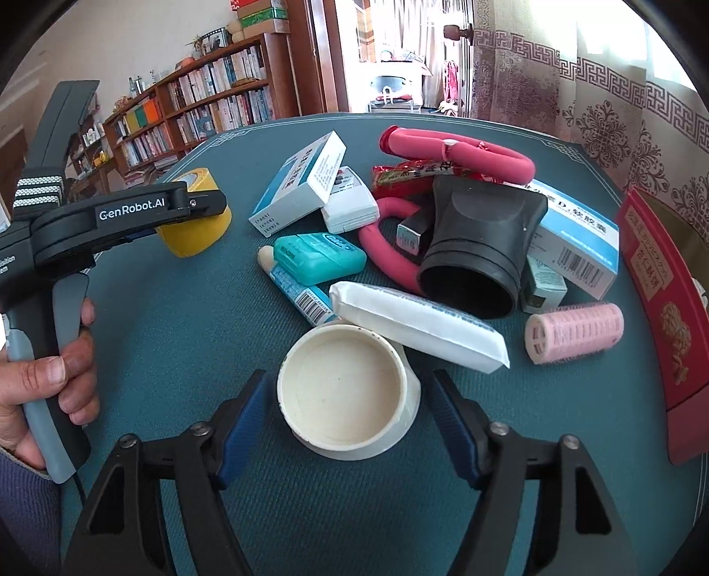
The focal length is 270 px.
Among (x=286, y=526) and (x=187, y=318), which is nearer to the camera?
(x=286, y=526)

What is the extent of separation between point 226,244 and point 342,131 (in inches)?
10.65

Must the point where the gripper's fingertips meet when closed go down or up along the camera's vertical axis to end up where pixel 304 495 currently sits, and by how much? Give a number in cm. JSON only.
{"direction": "down", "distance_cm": 4.9}

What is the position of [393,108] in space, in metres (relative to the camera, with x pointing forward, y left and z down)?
(2.537, -0.501, -2.252)

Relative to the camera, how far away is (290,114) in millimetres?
1155

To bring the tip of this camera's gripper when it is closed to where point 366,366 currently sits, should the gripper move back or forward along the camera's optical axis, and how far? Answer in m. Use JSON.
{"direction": "back", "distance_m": 0.023}

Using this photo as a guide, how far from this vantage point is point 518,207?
11.5 centimetres

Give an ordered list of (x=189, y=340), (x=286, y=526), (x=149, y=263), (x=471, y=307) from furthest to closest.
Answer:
(x=149, y=263)
(x=189, y=340)
(x=471, y=307)
(x=286, y=526)

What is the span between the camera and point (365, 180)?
0.833 ft

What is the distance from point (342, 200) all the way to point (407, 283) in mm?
77

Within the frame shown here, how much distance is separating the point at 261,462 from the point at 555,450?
0.12 meters

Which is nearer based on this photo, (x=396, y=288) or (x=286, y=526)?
(x=286, y=526)

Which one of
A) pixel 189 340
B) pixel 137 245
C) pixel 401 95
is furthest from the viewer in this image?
pixel 401 95

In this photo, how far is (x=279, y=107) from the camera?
40.99 inches

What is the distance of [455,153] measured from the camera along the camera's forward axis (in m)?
0.14

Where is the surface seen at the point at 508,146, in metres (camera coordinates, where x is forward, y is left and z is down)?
(0.299, -0.231, -0.229)

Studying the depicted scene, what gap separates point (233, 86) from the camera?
0.97 meters

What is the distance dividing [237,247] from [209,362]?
0.11 metres

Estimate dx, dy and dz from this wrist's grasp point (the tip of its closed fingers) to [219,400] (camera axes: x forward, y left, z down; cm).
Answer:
(0.2, 7.3, 1.7)

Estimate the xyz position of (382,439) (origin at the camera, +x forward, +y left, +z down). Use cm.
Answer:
(9.5, -1.2, 5.2)

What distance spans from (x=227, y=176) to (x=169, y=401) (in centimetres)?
29.7

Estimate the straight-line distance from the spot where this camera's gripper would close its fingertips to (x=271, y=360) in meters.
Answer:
0.05

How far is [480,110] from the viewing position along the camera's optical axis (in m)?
0.46

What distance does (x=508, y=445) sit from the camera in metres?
0.06

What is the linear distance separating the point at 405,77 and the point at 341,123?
9.424ft

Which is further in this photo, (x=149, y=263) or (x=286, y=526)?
(x=149, y=263)

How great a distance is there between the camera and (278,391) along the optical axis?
0.10 m
